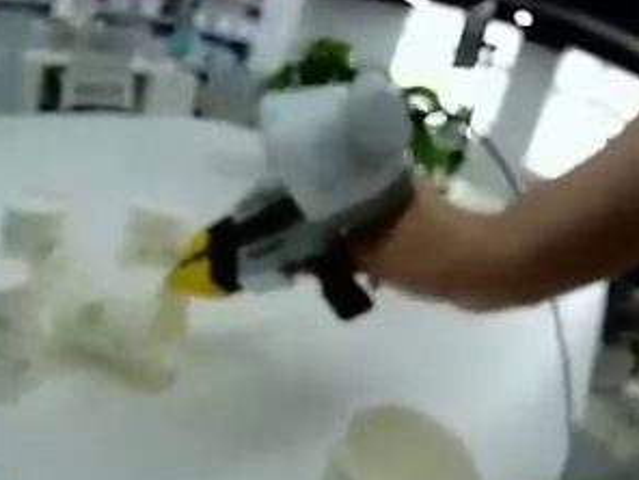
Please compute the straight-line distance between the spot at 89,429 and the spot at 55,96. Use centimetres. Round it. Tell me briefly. A string stretched from the spot at 89,429 to the spot at 55,96 would measure 290 centimetres.
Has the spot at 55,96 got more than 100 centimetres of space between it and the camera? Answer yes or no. Yes
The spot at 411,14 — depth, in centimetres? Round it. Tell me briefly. The spot at 411,14 sits 548 centimetres from the camera.
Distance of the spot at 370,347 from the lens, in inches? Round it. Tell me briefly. The camera is separated from the spot at 370,347 by 17 inches.
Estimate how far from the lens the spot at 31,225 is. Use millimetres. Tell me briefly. Relative to the camera, the spot at 31,225 sits at a depth of 301 millimetres.
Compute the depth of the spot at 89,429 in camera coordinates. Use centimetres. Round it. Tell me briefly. The estimated depth of the spot at 89,429 from the camera is 24 centimetres.
